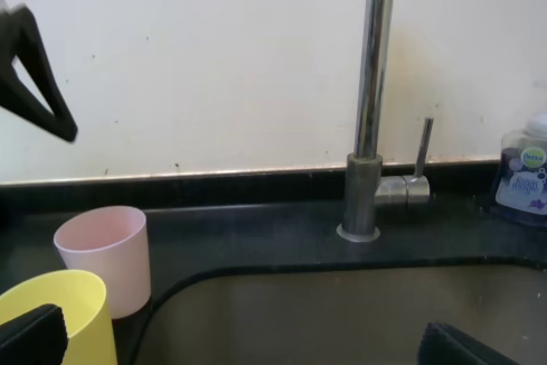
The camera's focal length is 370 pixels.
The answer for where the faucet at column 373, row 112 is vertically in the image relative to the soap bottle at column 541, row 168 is up.
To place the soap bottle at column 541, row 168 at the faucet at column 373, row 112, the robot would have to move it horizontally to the left in the image.
